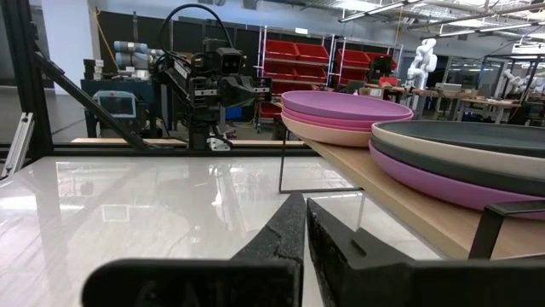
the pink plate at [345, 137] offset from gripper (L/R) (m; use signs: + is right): +0.08
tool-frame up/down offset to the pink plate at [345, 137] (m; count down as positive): +0.04
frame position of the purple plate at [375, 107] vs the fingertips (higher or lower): higher
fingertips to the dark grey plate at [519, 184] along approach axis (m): 0.05
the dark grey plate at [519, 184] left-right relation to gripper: right
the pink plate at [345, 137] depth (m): 0.33
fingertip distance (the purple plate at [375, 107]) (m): 0.37
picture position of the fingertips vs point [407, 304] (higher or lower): higher
